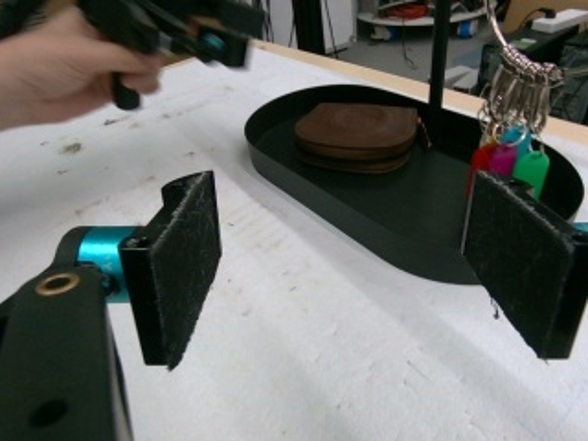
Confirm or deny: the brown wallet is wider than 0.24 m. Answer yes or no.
no
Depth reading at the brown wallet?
approximately 0.340 m
